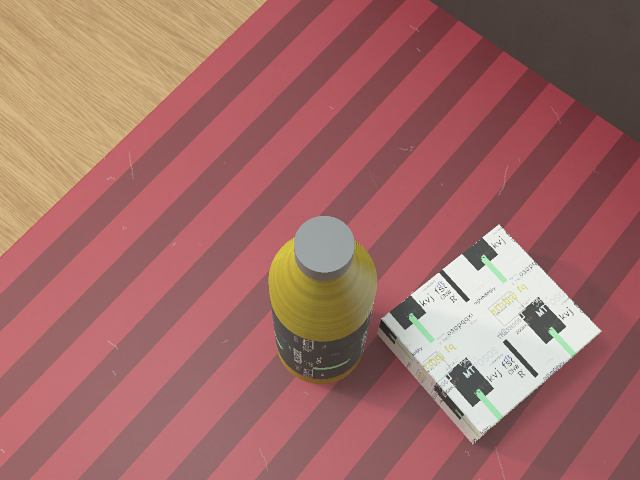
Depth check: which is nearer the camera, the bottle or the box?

bottle

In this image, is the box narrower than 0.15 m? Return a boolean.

True

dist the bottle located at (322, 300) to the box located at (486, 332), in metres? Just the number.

0.153

